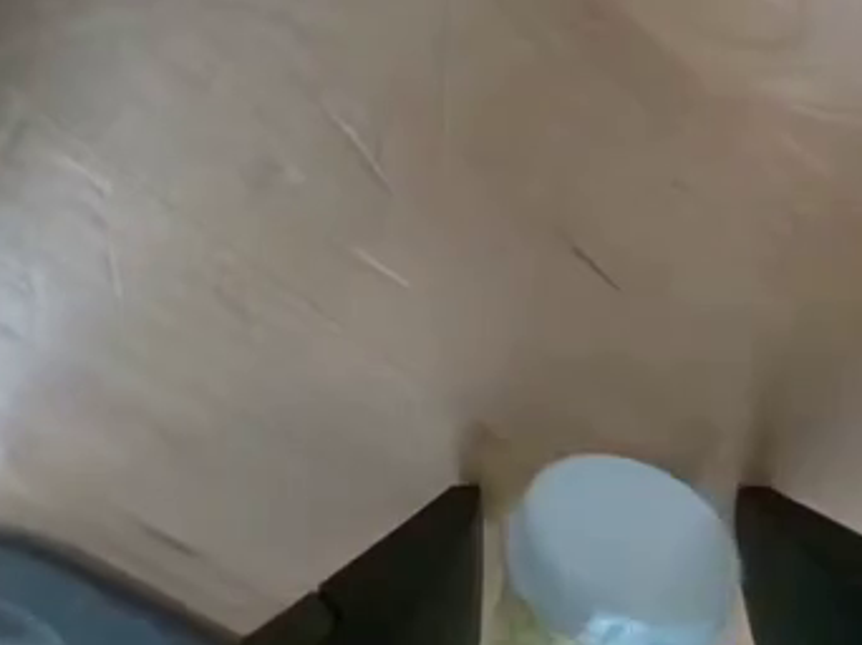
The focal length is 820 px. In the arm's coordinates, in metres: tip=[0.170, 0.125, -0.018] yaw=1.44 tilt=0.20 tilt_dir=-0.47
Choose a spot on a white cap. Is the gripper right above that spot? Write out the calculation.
White cap: at (613, 578)
Where the gripper would land: (625, 522)
Offset right in the image ≈ -0.001 m
Offset up in the image ≈ 0.002 m
Image right, in the arm's axes = (cos(yaw), sin(yaw)) = (cos(1.44), sin(1.44)) = (0.130, 0.991)
Image up, in the arm's axes = (-sin(yaw), cos(yaw)) = (-0.991, 0.130)
Move = offset right × image right + offset up × image up = -0.001 × (0.130, 0.991) + 0.002 × (-0.991, 0.130) = (-0.002, -0.001) m
Goal = tip + move = (0.170, 0.125) + (-0.002, -0.001) = (0.168, 0.124) m
Length of the move = √((-0.002)² + (-0.001)²) = 0.002 m
Lined up (within 0.02 m)? 0.002 < 0.02, so yes
